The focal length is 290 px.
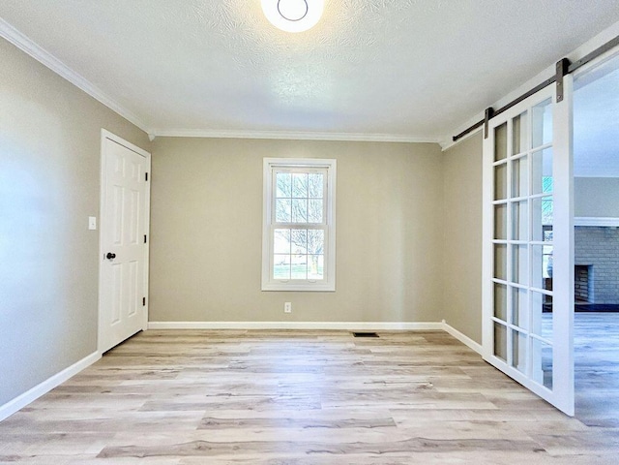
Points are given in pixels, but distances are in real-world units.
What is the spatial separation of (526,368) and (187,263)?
3.48 meters

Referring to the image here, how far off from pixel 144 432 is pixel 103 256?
66.3 inches

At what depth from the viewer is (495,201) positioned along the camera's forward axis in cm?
263

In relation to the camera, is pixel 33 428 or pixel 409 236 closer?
pixel 33 428

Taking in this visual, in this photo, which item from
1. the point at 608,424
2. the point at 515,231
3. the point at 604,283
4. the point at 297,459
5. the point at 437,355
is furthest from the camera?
the point at 604,283

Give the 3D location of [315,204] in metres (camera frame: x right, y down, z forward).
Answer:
(0.08, -0.35, 3.68)

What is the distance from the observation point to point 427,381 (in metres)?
2.37

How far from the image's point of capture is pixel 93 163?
8.52ft

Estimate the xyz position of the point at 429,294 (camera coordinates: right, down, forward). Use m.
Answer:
(1.50, 0.77, 3.66)

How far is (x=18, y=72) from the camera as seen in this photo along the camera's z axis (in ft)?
6.19

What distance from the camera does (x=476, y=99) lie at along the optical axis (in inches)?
104

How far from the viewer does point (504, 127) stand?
8.45 ft

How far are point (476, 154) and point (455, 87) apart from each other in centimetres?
88

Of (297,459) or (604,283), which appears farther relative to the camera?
(604,283)

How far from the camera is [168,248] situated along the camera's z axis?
3.54 meters

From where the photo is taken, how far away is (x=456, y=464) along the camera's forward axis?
1.51 m

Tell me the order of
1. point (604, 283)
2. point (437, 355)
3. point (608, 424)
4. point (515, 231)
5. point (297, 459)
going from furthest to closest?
point (604, 283) > point (437, 355) > point (515, 231) > point (608, 424) > point (297, 459)

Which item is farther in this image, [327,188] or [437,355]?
[327,188]

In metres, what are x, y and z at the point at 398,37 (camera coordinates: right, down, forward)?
(0.55, -1.19, 1.79)

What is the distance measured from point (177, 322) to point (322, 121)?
9.47ft

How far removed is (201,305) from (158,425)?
183cm

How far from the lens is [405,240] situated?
366 cm

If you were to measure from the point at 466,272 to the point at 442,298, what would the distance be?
0.63 m
